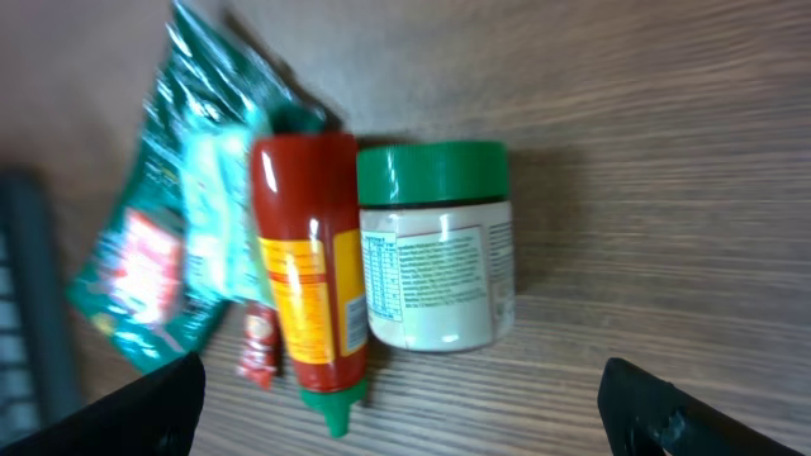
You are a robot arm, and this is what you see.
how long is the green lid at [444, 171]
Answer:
That's around 0.061 m.
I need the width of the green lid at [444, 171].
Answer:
Somewhere near 0.021 m.
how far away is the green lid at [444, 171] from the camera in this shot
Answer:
Close to 0.154 m.
